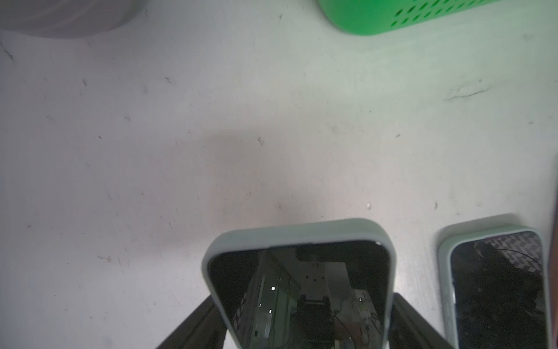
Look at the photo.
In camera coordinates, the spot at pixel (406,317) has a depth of 2.9 inches.
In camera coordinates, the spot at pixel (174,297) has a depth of 6.0 inches.
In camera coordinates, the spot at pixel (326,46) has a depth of 5.7 inches.
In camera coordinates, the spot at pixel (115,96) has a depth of 5.7 inches.
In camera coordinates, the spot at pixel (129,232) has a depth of 5.9 inches.
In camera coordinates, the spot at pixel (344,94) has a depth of 5.8 inches.
